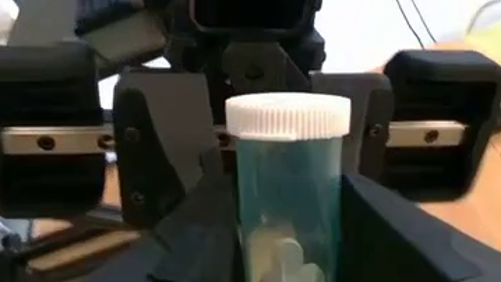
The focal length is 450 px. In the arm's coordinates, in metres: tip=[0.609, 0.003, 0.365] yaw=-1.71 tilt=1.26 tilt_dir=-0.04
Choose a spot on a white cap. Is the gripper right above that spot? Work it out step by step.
White cap: pixel (286, 116)
Going straight down, the gripper lands at: (294, 190)
Gap right in the image ~ 0.005 m
Gap up in the image ~ -0.003 m
Image right, in the arm's axes = (cos(yaw), sin(yaw)) = (cos(-1.71), sin(-1.71)) = (-0.139, -0.990)
Image up, in the arm's axes = (-sin(yaw), cos(yaw)) = (0.990, -0.139)
Move = gap right * image right + gap up * image up = 0.005 * (-0.139, -0.990) + (-0.003) * (0.990, -0.139) = (-0.004, -0.005) m
Goal = tip + move = (0.609, 0.003) + (-0.004, -0.005) = (0.605, -0.002) m
Distance to move = sqrt((-0.004)**2 + (-0.005)**2) = 0.006 m
Lined up (within 0.02 m)? 0.006 < 0.02, so yes
